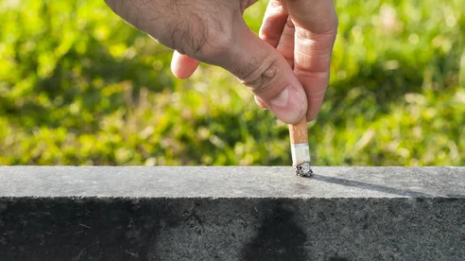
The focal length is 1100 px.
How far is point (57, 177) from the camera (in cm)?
48.4
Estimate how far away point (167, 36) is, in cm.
44.5
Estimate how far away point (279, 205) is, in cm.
46.1
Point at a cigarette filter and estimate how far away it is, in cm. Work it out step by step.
Pixel: (301, 148)
Edges: (298, 123), (303, 176)
Size in pixels = sqrt((303 - 298)^2 + (176 - 123)^2) = 53 px
Real size ≈ 2.4 cm
Distance = focal length * real size / size in pixels = 1100 * 2.4 / 53 = 49.8 cm
